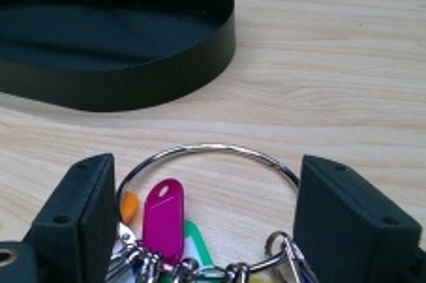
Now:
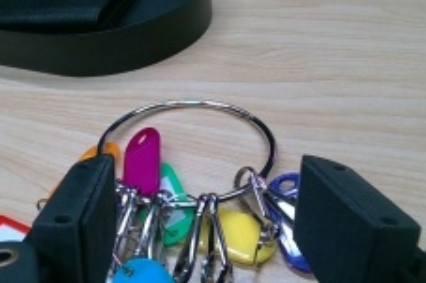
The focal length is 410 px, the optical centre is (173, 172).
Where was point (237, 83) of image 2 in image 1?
[264, 125]
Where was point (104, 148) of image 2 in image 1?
[122, 197]
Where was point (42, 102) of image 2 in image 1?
[56, 139]
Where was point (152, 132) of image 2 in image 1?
[175, 184]
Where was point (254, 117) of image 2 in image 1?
[284, 167]
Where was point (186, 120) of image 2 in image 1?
[210, 168]
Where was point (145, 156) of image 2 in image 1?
[167, 211]
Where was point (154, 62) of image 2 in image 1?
[175, 98]
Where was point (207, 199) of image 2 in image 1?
[237, 270]
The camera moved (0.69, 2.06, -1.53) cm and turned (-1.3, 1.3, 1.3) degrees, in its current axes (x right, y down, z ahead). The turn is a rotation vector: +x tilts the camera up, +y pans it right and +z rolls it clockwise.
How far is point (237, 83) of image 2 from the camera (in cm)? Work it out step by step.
Same point in image 1: (264, 125)
Lens distortion: small
With the camera's turn undone = (264, 125) rotated by (1.3, -1.3, -1.3) degrees = (253, 114)
Disparity in y = 114 - 83 = 31 px
Pixels from centre = 114 - 172 = -58 px
Depth = (focal length · move down - pixels from centre · move ahead) / disparity = (410 · 2.06 - (-58) · (-1.53)) / 31 = (844.6 - 88.74) / 31 = 755.86 / 31 = 24.4 cm
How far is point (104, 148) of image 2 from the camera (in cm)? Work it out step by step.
Same point in image 1: (122, 197)
Lens distortion: small
With the camera's turn undone = (122, 197) rotated by (1.3, -1.3, -1.3) degrees = (113, 189)
Disparity in y = 189 - 148 = 41 px
Pixels from centre = 189 - 172 = 17 px
Depth = (focal length · move down - pixels from centre · move ahead) / disparity = (410 · 2.06 - 17 · (-1.53)) / 41 = (844.6 - (-26.01)) / 41 = 870.61 / 41 = 21.2 cm
